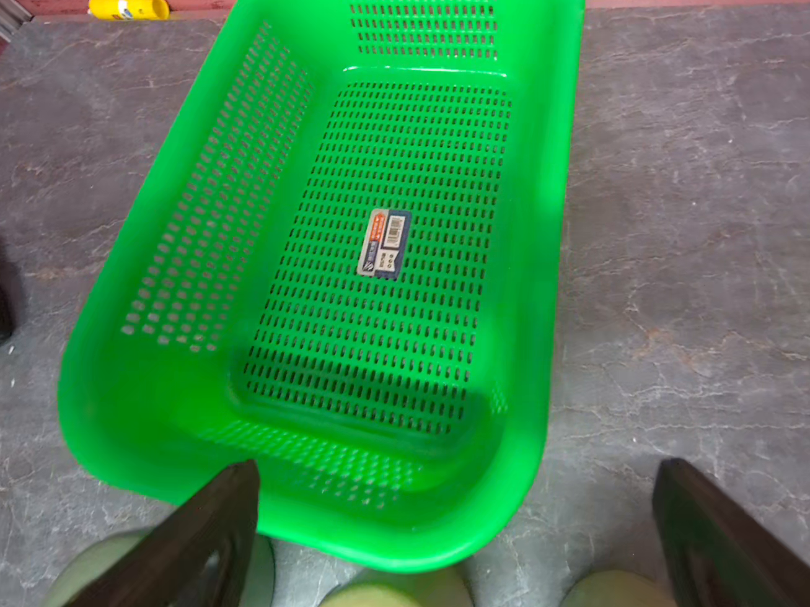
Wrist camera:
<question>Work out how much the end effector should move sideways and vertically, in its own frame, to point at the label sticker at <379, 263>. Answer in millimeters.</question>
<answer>Left 57 millimeters, then down 69 millimeters</answer>
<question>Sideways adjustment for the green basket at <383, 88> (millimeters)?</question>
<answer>Left 65 millimeters</answer>
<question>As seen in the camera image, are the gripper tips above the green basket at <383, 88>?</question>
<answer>No</answer>
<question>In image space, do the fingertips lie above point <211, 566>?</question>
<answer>Yes</answer>
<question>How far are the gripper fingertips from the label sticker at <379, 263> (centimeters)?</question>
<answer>24.6 centimeters</answer>
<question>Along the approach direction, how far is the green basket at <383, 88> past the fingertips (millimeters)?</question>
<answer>360 millimeters</answer>
